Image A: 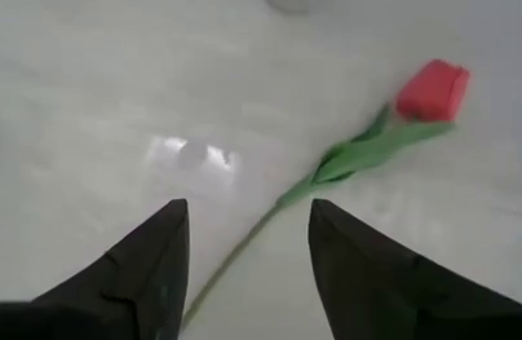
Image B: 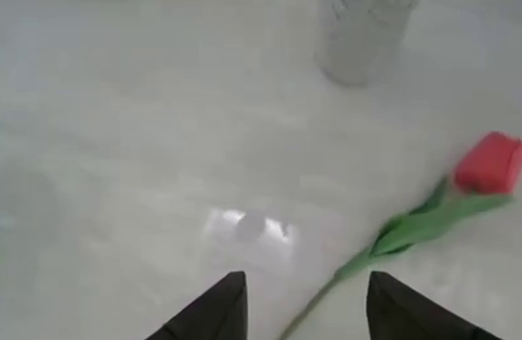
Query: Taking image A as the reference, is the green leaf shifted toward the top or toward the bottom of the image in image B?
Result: toward the bottom
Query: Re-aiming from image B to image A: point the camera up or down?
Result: down
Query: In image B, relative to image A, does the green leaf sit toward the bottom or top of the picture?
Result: bottom
